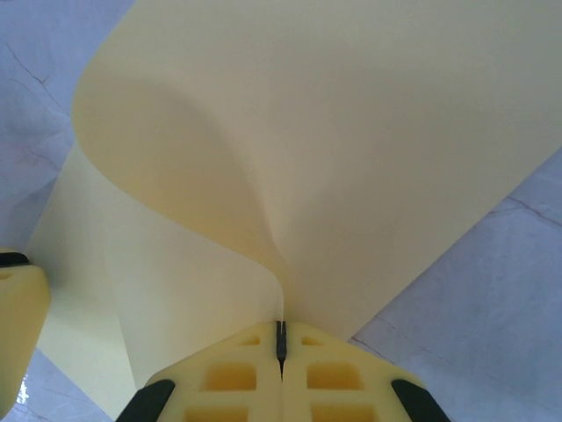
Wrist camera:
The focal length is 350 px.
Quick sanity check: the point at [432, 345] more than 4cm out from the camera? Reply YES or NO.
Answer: YES
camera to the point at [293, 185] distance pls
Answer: Its depth is about 8.8cm.
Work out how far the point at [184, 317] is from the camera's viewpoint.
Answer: Roughly 10.8cm from the viewpoint.
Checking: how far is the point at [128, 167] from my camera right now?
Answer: Somewhere near 10.1cm.
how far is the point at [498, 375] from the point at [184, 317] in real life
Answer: 8.7cm
